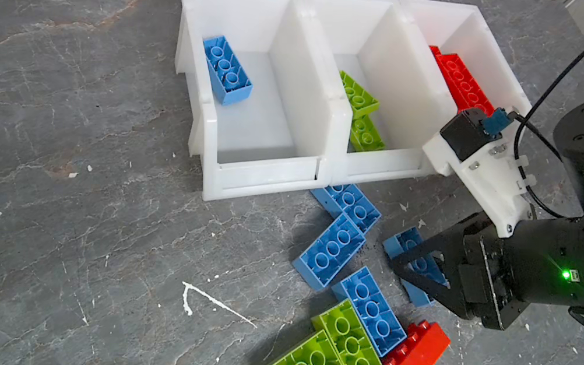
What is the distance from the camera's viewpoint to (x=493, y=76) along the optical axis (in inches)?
18.61

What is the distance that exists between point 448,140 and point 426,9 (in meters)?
0.207

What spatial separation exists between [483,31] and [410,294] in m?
0.305

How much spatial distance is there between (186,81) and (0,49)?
6.64 inches

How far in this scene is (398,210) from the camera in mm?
424

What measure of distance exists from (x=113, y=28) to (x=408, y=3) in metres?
0.318

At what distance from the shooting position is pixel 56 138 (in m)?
0.321

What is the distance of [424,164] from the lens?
1.352ft

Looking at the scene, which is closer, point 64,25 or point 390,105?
point 64,25

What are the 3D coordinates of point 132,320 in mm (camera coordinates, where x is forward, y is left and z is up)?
(288, 122, -98)

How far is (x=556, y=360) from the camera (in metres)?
0.421

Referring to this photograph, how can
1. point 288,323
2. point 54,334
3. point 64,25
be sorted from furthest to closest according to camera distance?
point 64,25 → point 288,323 → point 54,334

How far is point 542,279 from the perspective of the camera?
0.934ft

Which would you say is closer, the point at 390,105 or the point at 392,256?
the point at 392,256

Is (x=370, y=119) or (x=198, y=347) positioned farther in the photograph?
(x=370, y=119)

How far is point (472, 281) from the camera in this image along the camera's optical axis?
0.300 metres

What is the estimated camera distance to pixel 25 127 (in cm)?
31.5

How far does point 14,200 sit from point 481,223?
367 mm

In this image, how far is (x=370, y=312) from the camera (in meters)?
0.348

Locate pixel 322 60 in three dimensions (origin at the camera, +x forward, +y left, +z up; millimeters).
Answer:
(360, -26, 104)

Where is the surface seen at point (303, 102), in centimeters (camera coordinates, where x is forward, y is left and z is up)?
(37.9, -1.0, 7.2)

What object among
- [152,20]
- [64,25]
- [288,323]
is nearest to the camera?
[288,323]

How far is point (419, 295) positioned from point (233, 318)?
0.569 feet
